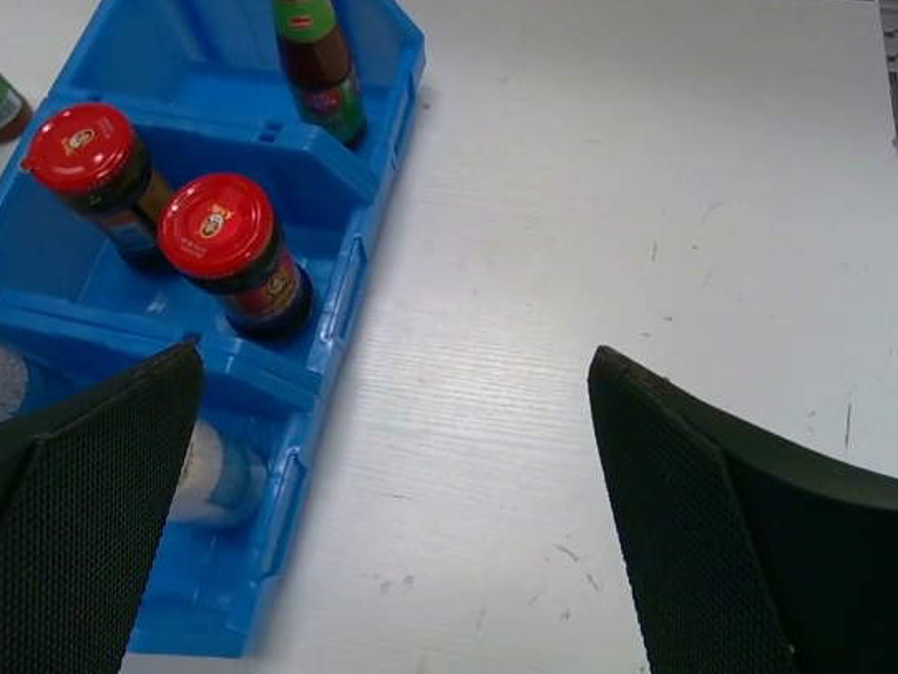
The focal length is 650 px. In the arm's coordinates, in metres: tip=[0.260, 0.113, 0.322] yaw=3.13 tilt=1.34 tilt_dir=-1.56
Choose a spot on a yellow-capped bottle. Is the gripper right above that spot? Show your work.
Yellow-capped bottle: at (314, 52)
Going straight down, the gripper lands at: (448, 515)
Offset right in the picture ≈ -0.084 m
Offset up in the picture ≈ 0.286 m
Picture right, in the arm's axes = (cos(yaw), sin(yaw)) = (cos(3.13), sin(3.13)) = (-1.000, 0.012)
Picture up, in the arm's axes = (-sin(yaw), cos(yaw)) = (-0.012, -1.000)
Move = offset right × picture right + offset up × picture up = -0.084 × (-1.000, 0.012) + 0.286 × (-0.012, -1.000) = (0.081, -0.287) m
New position = tip + move = (0.260, 0.113) + (0.081, -0.287) = (0.341, -0.174) m
Length of the move = √(0.081² + (-0.287)²) = 0.298 m
Lined up (within 0.02 m)? 0.298 ≥ 0.02, so no
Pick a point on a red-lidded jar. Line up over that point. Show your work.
Red-lidded jar: at (218, 229)
Going straight down, the gripper lands at: (448, 515)
Offset right in the picture ≈ -0.124 m
Offset up in the picture ≈ 0.137 m
Picture right, in the arm's axes = (cos(yaw), sin(yaw)) = (cos(3.13), sin(3.13)) = (-1.000, 0.012)
Picture up, in the arm's axes = (-sin(yaw), cos(yaw)) = (-0.012, -1.000)
Move = offset right × picture right + offset up × picture up = -0.124 × (-1.000, 0.012) + 0.137 × (-0.012, -1.000) = (0.122, -0.138) m
New position = tip + move = (0.260, 0.113) + (0.122, -0.138) = (0.382, -0.025) m
Length of the move = √(0.122² + (-0.138)²) = 0.184 m
Already lined up (within 0.02 m)? 0.184 ≥ 0.02, so no
